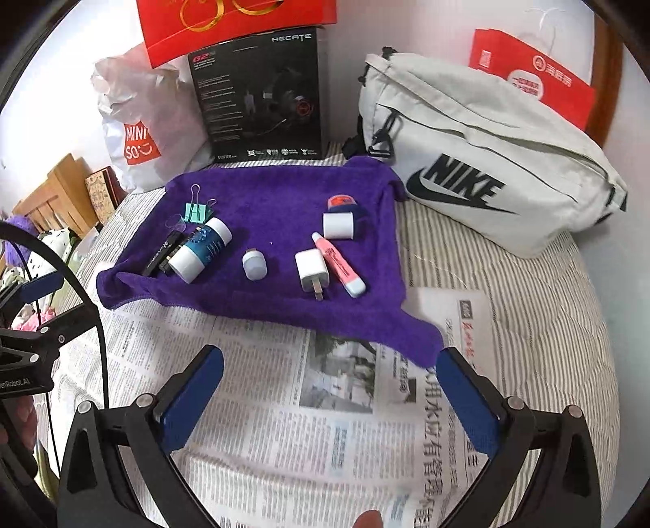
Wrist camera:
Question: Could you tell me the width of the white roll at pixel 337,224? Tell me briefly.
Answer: Around 3.2cm, I'd say.

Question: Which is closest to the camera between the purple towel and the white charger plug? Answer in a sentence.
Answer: That's the white charger plug.

